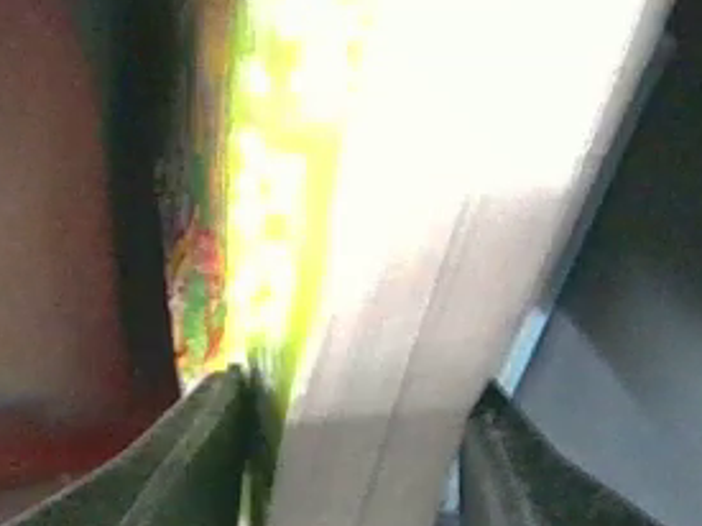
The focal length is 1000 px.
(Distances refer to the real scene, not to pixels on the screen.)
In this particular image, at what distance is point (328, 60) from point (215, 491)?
51 mm

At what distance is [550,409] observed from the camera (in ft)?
0.641

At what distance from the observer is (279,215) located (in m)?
0.125

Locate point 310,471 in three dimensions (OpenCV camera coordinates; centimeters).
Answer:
(-0.5, 2.7, 12.9)

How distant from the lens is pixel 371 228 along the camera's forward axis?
10.7 centimetres

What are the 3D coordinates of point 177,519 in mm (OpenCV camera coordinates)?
(-17, 25, 98)

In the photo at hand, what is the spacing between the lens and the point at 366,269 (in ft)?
0.362

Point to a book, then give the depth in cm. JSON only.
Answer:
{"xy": [389, 154], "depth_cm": 10.1}

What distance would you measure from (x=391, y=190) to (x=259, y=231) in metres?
0.033

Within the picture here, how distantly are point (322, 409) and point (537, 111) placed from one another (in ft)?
0.150

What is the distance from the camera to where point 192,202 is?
16.6cm

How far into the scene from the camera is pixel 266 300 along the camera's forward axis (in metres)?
0.131

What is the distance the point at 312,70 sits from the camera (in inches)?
4.30

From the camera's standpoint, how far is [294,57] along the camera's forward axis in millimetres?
115

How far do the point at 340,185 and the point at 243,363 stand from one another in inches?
1.84
